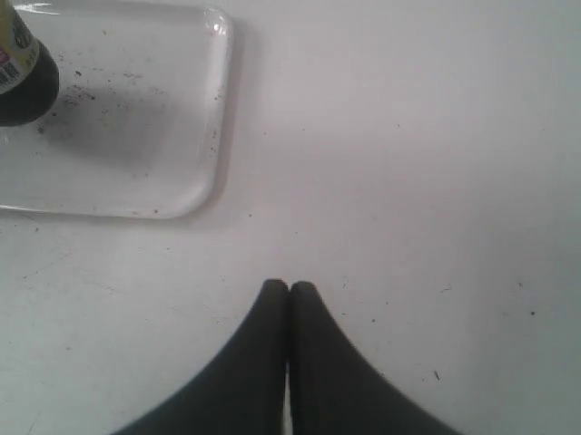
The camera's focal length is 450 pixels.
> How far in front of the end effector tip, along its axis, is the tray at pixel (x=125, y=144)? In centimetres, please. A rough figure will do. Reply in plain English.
The forward distance from the fingertips along the gripper's axis to the tray at pixel (x=125, y=144) is 22 centimetres.
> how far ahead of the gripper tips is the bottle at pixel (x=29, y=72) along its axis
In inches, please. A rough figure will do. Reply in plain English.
The fingertips would draw even with the bottle at pixel (x=29, y=72) after a forward move of 8 inches.
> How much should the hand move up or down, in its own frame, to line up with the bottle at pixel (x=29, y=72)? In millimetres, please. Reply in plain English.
The up/down move of the end effector in its own frame that lines it up with the bottle at pixel (x=29, y=72) is 48 millimetres up.
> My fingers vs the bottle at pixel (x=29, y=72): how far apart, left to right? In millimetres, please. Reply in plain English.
Seen from the wrist camera, the bottle at pixel (x=29, y=72) is offset from the fingertips by 159 millimetres left.
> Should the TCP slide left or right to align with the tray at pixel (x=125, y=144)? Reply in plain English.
The side of the gripper that the tray at pixel (x=125, y=144) is on is the left.
